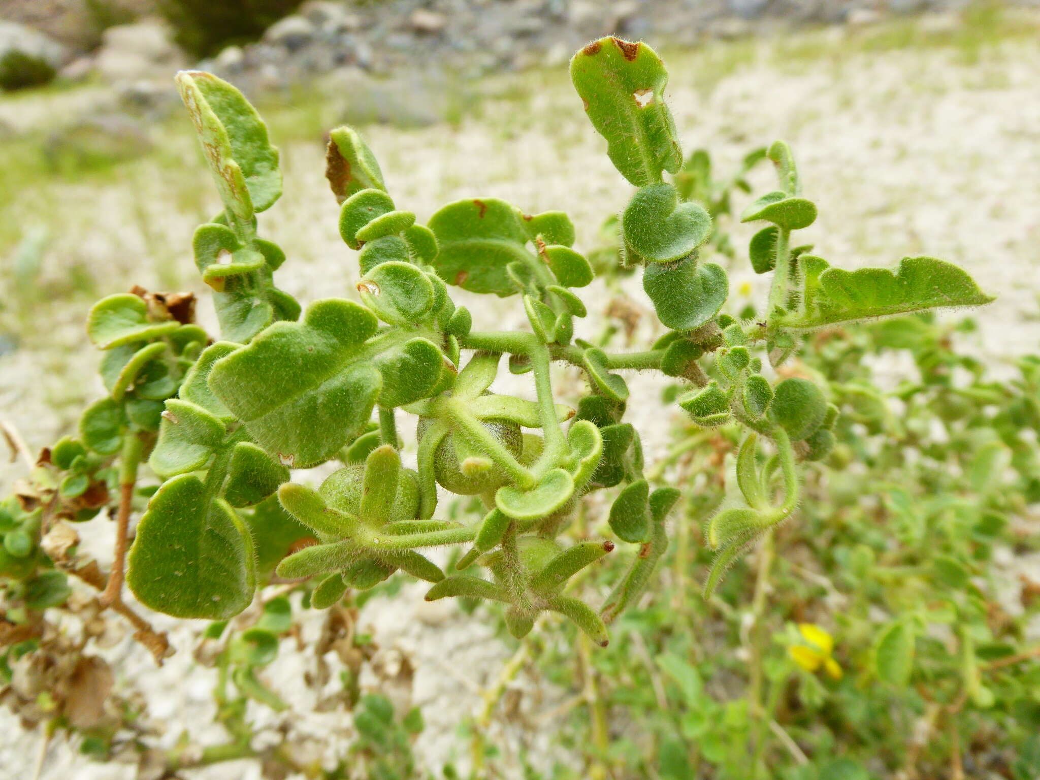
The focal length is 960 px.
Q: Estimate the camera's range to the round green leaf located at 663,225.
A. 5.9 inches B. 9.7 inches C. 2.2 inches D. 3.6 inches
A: D. 3.6 inches
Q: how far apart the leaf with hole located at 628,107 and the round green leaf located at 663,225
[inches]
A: 0.5 inches
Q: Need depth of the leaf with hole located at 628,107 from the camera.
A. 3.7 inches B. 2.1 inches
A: A. 3.7 inches
